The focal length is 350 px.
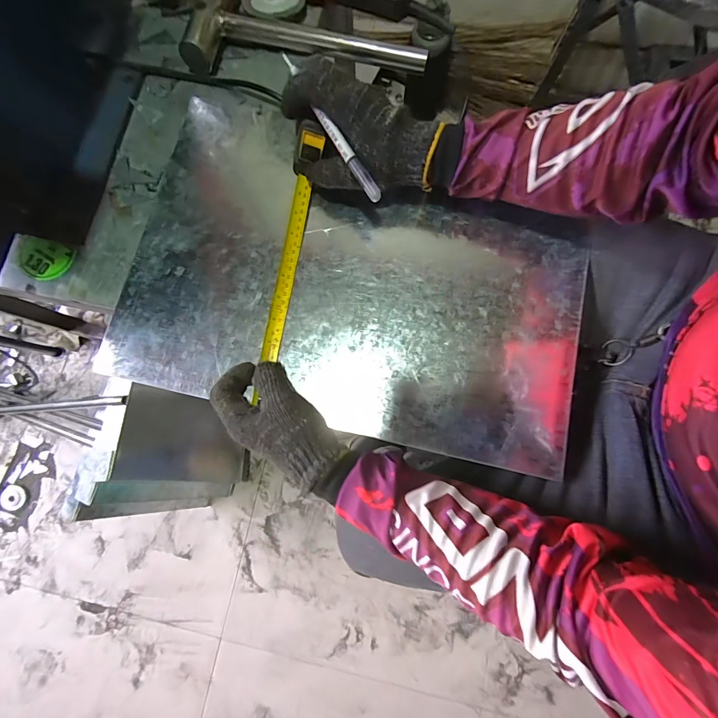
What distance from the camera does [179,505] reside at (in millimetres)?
774

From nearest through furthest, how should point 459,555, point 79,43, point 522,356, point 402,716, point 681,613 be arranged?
1. point 681,613
2. point 459,555
3. point 522,356
4. point 79,43
5. point 402,716

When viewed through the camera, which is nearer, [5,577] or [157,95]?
[157,95]

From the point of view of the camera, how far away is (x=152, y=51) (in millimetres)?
451

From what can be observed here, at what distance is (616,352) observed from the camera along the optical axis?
387mm

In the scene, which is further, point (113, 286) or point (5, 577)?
point (5, 577)

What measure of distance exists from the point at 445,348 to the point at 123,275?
1.220 ft

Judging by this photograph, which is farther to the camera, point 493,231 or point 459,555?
point 493,231

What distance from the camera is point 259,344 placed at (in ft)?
1.241

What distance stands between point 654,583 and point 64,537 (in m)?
1.133

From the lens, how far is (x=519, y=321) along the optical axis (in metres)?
0.376

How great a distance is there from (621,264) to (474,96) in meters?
0.899

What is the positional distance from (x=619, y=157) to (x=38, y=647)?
4.480ft

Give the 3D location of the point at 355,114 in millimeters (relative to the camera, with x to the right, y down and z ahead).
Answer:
(-4, -229, 330)

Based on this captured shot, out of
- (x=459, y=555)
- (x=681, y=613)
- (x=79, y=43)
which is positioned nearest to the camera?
(x=681, y=613)

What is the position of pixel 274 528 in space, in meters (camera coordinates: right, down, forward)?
(-0.203, 0.409, 0.852)

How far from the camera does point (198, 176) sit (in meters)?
0.427

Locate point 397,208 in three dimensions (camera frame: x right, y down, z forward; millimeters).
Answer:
(44, -174, 407)

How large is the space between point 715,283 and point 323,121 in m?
0.418

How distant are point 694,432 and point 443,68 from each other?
1.023 metres

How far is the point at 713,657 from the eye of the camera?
0.564 ft

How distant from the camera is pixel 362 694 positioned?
78.2 centimetres

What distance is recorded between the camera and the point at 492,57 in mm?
906
